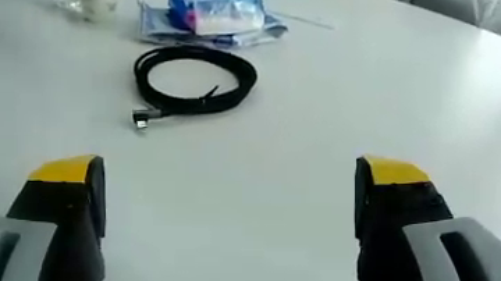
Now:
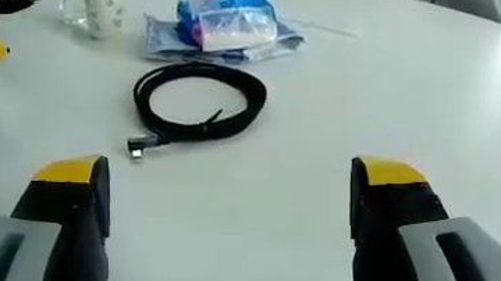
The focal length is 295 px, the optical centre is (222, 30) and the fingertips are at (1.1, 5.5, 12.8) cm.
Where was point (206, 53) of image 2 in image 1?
[198, 37]
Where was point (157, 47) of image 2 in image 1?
[151, 31]
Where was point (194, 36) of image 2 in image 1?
[186, 22]
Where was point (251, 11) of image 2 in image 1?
[241, 0]
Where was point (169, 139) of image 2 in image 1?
[169, 112]
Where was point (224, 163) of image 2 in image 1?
[222, 134]
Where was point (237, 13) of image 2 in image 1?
[228, 1]
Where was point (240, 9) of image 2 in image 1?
out of view
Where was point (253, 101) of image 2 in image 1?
[244, 81]
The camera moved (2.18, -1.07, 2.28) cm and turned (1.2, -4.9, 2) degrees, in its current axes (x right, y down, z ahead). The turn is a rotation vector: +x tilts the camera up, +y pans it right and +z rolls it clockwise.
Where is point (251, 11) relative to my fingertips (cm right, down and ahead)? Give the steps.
Same point in image 1: (241, 0)
Lens distortion: small
Corrected for the turn = (241, 0) rotated by (-1.2, 4.9, -2) degrees = (266, 5)
Parallax in x = 266 - 251 = 15 px
Pixels from centre = 266 - 222 = 44 px
Depth = (focal length · move right - pixels from centre · move ahead) / parallax = (295 · 2.18 - 44 · 2.28) / 15 = (643.1 - 100.32) / 15 = 542.78 / 15 = 36.2 cm
Right of the camera = (x - centre x) · depth / focal length = (251 - 222) · 36.2 / 295 = 3.6 cm
Down from the camera = (y - centre y) · depth / focal length = (11 - 30) · 36.2 / 295 = -2.3 cm
From the fingertips = (right, down, depth) - fingertips = (3.6, -2.3, 36.2) - (1.1, 5.5, 12.8) = (2.5, -7.8, 23.4) cm
Would the fingertips close on that exact spot? no
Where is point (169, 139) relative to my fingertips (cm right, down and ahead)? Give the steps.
Same point in image 1: (169, 112)
Lens distortion: too large to triangulate
Depth ≈ 22.0 cm
Right of the camera ≈ -4.3 cm
Down from the camera ≈ 8.7 cm
From the fingertips = (right, down, depth) - fingertips = (-4.3, 8.7, 22.0) - (1.1, 5.5, 12.8) = (-5.4, 3.2, 9.2) cm
Would the fingertips close on that exact spot? no
